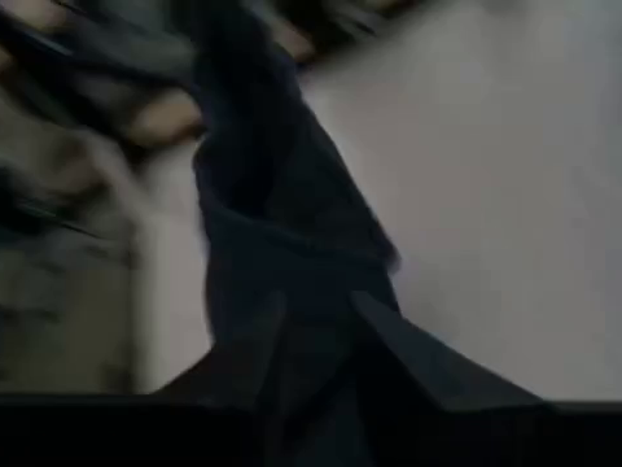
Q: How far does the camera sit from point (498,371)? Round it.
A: About 32 cm from the camera.
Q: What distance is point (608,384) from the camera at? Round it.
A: It's about 29 cm away.
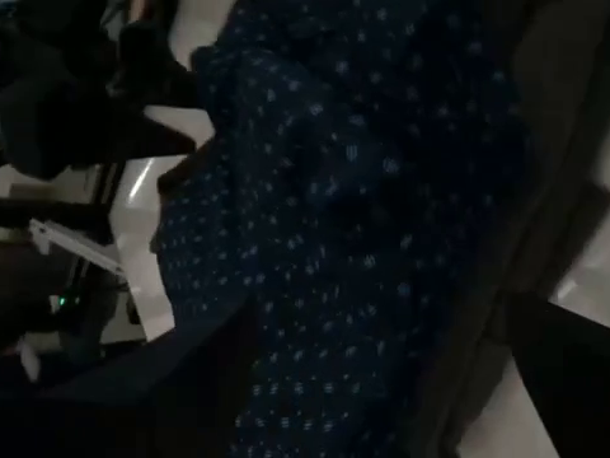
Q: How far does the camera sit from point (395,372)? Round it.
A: About 18 cm from the camera.
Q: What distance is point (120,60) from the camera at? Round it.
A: It's about 35 cm away.
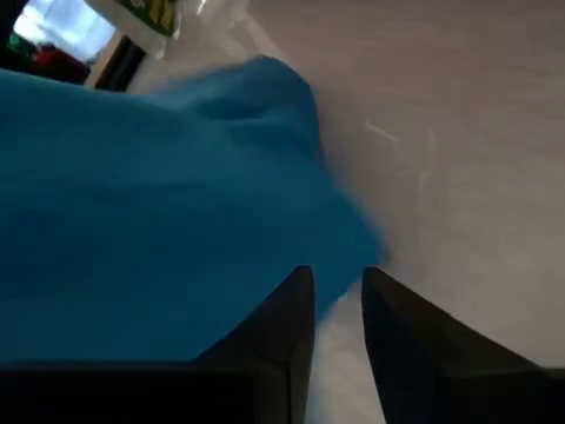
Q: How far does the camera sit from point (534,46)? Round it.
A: About 24 cm from the camera.
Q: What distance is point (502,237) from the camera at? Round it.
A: It's about 22 cm away.
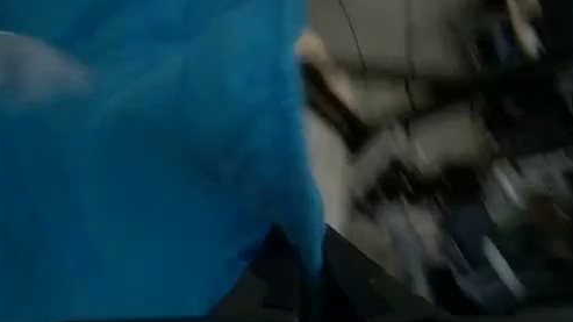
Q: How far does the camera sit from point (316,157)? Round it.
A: About 62 cm from the camera.
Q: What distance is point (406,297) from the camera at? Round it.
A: It's about 6 cm away.
